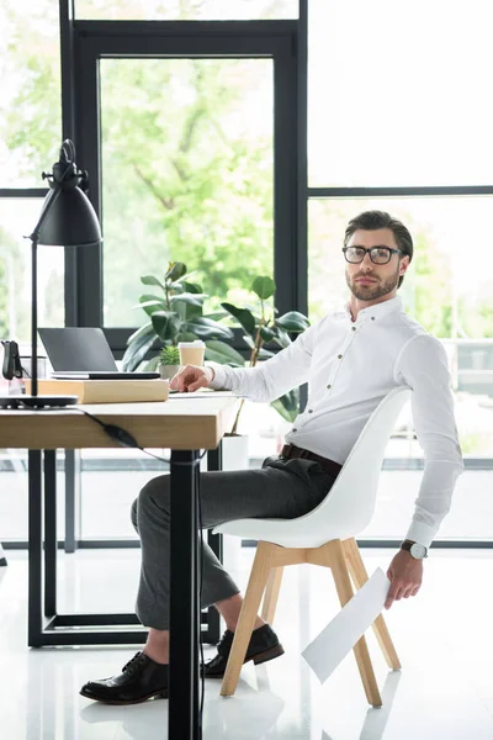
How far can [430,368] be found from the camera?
88.3 inches

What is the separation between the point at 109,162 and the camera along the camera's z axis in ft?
13.6

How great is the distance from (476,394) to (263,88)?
5.29 ft

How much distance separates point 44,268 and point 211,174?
83cm

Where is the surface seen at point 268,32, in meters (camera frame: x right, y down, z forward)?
(0.09, -1.44, 4.06)

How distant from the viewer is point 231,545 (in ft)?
11.9

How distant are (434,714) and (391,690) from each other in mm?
181

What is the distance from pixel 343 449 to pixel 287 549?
0.95 ft

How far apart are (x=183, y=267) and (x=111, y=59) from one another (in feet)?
3.48

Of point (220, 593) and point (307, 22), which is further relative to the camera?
point (307, 22)

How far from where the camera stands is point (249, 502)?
2.24 m

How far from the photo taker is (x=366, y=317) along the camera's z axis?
249 centimetres

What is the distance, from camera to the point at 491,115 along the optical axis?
409 cm

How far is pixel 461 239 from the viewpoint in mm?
4113

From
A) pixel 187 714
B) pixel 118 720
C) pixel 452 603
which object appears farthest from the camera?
pixel 452 603

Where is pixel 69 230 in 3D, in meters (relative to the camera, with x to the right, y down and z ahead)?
(-0.41, -0.32, 2.20)

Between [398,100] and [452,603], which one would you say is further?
[398,100]

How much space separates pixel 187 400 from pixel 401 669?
1.05 m

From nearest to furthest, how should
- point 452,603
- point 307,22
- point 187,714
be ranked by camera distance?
point 187,714, point 452,603, point 307,22

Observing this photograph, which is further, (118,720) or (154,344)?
(154,344)

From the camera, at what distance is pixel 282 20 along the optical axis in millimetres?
4059

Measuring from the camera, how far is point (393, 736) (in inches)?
82.4

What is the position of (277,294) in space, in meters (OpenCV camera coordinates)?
(0.14, -0.33, 4.12)
